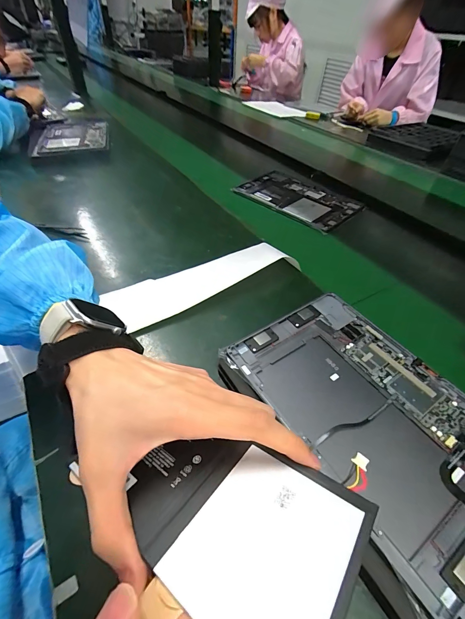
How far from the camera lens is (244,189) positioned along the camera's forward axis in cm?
66.4

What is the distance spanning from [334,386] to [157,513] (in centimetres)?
19.8

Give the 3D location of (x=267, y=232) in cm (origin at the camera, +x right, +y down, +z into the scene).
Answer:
(7.1, -15.7, 58.1)

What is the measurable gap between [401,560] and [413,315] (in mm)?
375

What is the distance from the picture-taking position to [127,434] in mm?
166

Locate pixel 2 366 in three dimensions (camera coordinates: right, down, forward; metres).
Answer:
(-0.353, 0.088, 0.439)

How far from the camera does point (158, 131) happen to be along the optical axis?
1.044 meters

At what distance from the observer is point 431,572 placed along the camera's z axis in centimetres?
19.2

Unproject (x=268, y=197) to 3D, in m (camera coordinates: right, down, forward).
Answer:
(0.080, -0.250, 0.638)

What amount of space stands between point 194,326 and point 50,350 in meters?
0.185

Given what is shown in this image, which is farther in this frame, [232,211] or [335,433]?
[232,211]

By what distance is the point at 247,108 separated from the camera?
1364mm

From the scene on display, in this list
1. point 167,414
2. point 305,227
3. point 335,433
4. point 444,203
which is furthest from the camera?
point 444,203

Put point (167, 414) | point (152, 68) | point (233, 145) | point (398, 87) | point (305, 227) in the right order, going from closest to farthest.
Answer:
point (167, 414) → point (305, 227) → point (233, 145) → point (398, 87) → point (152, 68)

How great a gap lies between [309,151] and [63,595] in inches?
45.59

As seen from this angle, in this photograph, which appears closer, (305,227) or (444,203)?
(305,227)

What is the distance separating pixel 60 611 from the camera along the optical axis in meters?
0.197

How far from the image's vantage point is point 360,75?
156.5cm

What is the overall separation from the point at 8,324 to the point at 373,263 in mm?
528

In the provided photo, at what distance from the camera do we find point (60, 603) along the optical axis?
199 millimetres

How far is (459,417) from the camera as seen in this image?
0.870 ft

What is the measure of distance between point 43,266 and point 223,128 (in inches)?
40.51

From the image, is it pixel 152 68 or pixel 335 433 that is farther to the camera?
pixel 152 68
